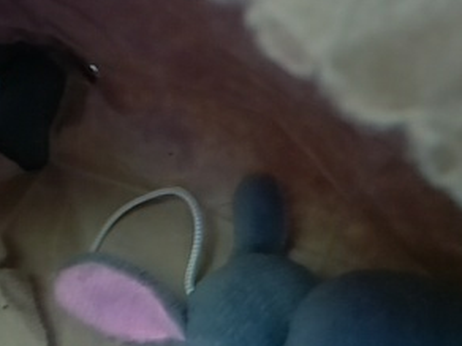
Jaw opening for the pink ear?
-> 1.3 cm
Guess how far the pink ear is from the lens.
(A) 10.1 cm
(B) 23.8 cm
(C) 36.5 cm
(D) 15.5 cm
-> (A) 10.1 cm
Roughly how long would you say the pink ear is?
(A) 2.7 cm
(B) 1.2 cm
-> (A) 2.7 cm
